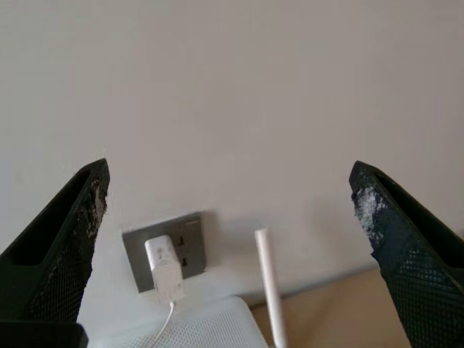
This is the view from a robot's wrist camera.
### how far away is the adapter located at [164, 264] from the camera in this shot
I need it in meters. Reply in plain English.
Looking through the camera, the adapter located at [164, 264] is about 0.331 meters away.

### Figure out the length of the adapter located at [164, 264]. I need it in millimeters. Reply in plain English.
From one end to the other, the adapter located at [164, 264] is roughly 72 millimeters.

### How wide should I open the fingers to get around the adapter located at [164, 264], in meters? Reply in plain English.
The adapter located at [164, 264] is roughly 0.030 meters across.

